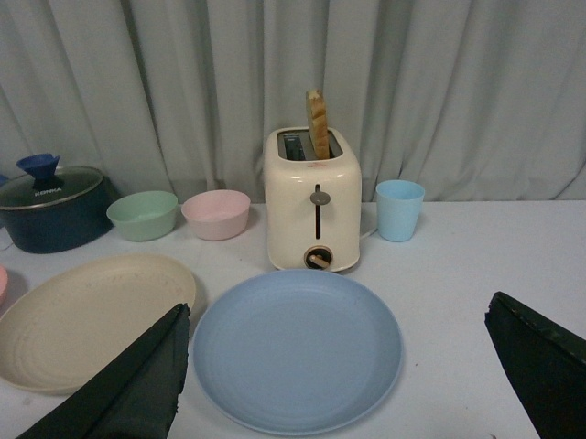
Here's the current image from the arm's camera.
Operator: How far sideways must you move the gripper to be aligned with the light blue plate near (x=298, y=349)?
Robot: The horizontal offset in the image from the tool tip to the light blue plate near (x=298, y=349) is 4 millimeters to the left.
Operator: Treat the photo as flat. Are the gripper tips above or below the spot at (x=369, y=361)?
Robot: The gripper tips appear above the spot at (x=369, y=361) in the photo.
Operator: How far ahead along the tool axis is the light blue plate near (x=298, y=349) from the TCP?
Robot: In the gripper's forward direction, the gap from the tips to the light blue plate near (x=298, y=349) measures 206 millimeters.
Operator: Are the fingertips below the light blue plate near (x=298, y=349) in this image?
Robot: No.
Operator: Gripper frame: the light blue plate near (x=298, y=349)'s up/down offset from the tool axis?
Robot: In the gripper's frame, the light blue plate near (x=298, y=349) sits relative to its pointing line, up or down, at 256 millimeters down.
